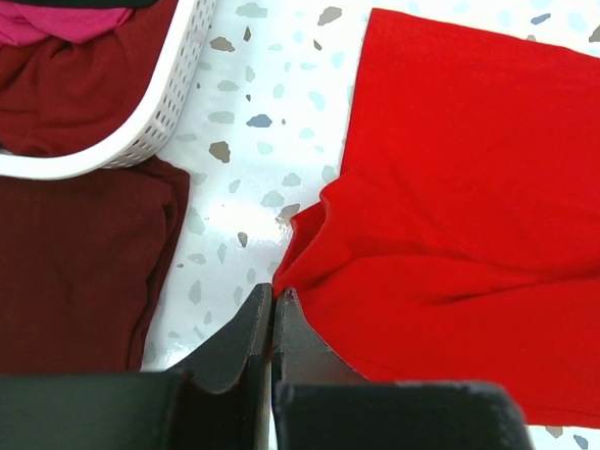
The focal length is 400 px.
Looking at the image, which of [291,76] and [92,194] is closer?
[92,194]

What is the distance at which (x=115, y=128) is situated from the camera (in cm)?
27.3

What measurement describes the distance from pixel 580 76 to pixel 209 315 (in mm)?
335

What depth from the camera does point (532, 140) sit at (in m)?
0.299

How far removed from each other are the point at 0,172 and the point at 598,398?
41.0cm

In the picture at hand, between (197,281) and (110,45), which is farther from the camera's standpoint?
(197,281)

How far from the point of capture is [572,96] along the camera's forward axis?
0.989 feet

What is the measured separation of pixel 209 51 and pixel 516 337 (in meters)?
0.317

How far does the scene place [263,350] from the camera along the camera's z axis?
8.8cm

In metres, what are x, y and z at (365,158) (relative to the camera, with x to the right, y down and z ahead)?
(0.050, -0.050, 0.303)

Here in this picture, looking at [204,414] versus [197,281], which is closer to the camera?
[204,414]

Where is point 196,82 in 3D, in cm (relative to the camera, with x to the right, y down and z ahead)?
(-8.3, -11.4, 31.8)

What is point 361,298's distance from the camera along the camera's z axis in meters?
0.280

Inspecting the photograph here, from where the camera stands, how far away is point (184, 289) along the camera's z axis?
30.0 cm

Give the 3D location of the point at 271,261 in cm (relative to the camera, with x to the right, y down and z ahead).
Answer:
(-2.1, 2.8, 29.9)

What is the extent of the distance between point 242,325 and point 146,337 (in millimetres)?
224

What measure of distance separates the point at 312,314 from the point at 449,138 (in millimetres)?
168

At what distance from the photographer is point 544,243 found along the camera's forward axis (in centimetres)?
28.8

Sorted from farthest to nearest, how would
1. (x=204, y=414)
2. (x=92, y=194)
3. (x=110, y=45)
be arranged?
(x=92, y=194) → (x=110, y=45) → (x=204, y=414)

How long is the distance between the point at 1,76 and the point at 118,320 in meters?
0.183

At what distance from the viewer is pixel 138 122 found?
226mm

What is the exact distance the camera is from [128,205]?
0.282 meters

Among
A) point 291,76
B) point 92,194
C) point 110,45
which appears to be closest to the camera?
point 110,45
